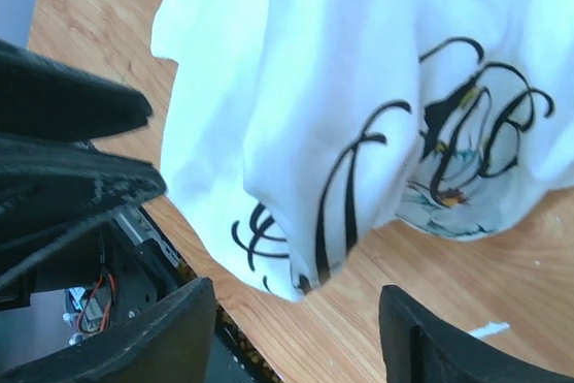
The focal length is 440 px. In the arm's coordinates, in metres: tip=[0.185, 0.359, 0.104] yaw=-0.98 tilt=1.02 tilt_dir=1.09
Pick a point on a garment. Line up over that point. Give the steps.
Garment: pixel (397, 115)
Spot straight below the gripper: (413, 267)
Error right in the image ≈ 0.037 m, after correcting for the viewing angle (in raw pixels, the point is left of the landing spot)
Error up in the image ≈ 0.052 m
Image right, in the arm's axes = (cos(yaw), sin(yaw)) = (cos(-0.98), sin(-0.98)) = (0.557, -0.830)
Image up, in the arm's axes = (-sin(yaw), cos(yaw)) = (0.830, 0.557)
Move = error right × image right + error up × image up = 0.037 × (0.557, -0.830) + 0.052 × (0.830, 0.557) = (0.064, -0.002) m
New position = tip + move = (0.185, 0.359) + (0.064, -0.002) = (0.249, 0.357) m
Length of the move = √(0.064² + (-0.002)²) = 0.064 m
Lined up before the move (within 0.02 m)? 0.064 ≥ 0.02, so no
